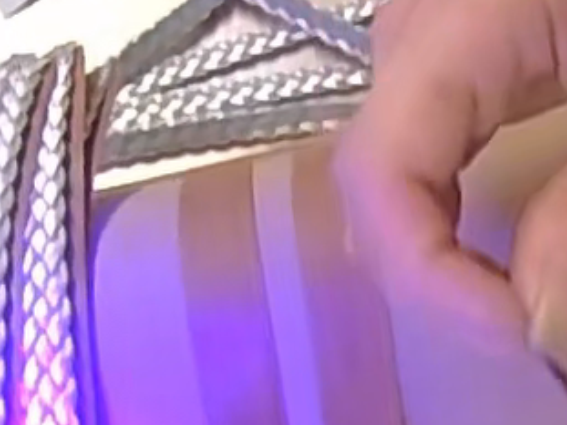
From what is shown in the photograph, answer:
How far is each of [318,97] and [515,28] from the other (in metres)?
0.237

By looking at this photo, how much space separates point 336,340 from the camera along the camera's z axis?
300mm

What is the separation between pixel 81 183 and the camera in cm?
30.3

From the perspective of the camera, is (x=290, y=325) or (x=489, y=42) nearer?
(x=489, y=42)

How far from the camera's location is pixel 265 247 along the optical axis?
308 millimetres

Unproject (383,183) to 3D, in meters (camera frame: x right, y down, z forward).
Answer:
(0.017, -0.005, 0.188)

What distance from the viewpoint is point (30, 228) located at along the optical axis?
29.2 cm

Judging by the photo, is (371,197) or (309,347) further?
(309,347)

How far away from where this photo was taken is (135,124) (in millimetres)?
437

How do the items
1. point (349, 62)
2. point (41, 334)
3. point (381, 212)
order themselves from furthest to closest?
point (349, 62) → point (41, 334) → point (381, 212)

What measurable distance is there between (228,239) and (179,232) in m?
0.013

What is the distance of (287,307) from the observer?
0.301m

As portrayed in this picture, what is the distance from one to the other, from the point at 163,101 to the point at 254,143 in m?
0.041

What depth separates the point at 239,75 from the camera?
44.3 cm

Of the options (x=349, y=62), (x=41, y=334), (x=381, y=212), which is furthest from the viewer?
(x=349, y=62)

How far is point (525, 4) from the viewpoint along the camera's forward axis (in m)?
0.198

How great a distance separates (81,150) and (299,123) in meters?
0.134

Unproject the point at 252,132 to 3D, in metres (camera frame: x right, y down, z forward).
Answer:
(-0.012, -0.030, 0.430)

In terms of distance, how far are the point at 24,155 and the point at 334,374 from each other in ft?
0.329

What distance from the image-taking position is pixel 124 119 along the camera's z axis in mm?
438

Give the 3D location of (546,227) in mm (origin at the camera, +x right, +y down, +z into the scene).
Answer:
(46, 2, 202)

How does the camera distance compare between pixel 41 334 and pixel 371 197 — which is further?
pixel 41 334
